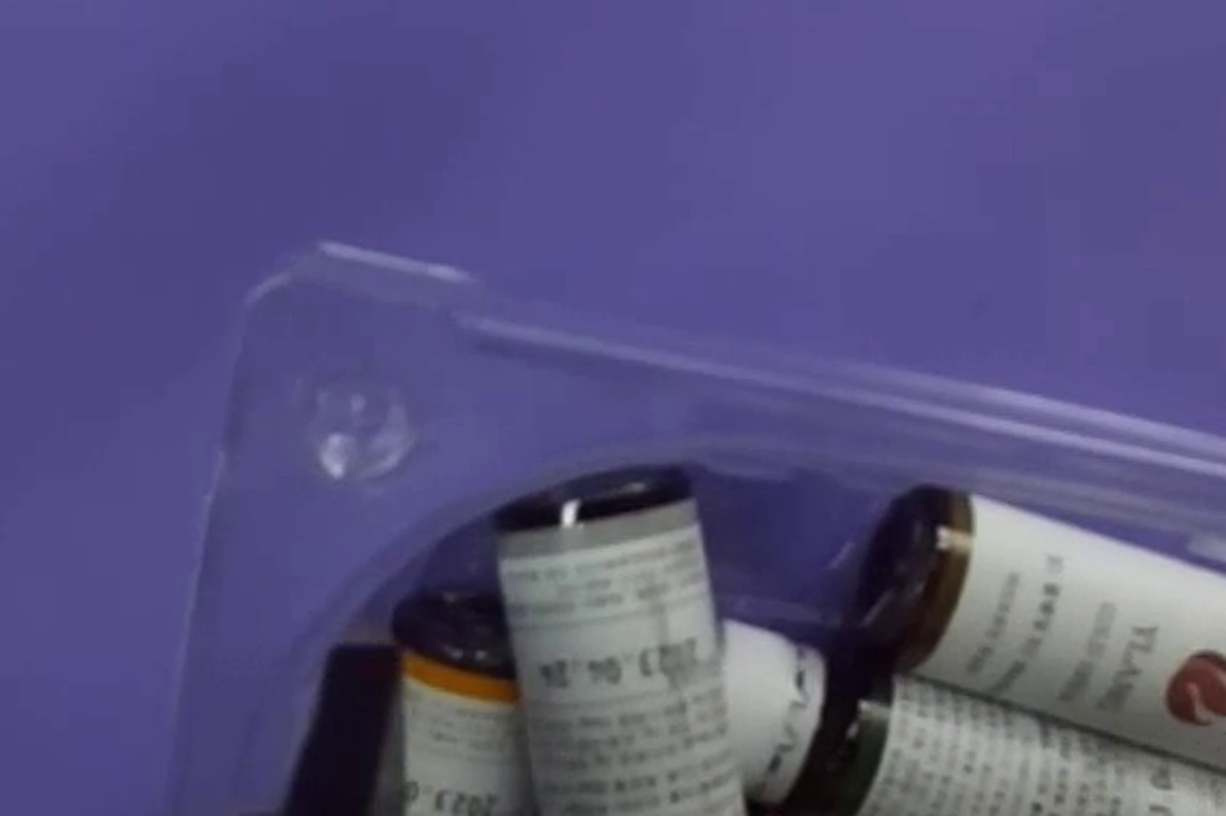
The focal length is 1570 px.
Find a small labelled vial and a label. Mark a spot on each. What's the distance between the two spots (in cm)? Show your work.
Small labelled vial: at (1021, 607), depth ~ 18.4 cm
Label: at (611, 613), depth ~ 16.7 cm
Offset across the image ~ 4.9 cm
Depth offset = 18.4 - 16.7 = 1.7 cm
Total distance = sqrt(offset across the image**2 + depth offset**2) = sqrt(4.9**2 + 1.7**2) = 5.2 cm
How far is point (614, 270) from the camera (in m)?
0.201
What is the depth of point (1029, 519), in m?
0.188
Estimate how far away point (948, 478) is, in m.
0.201
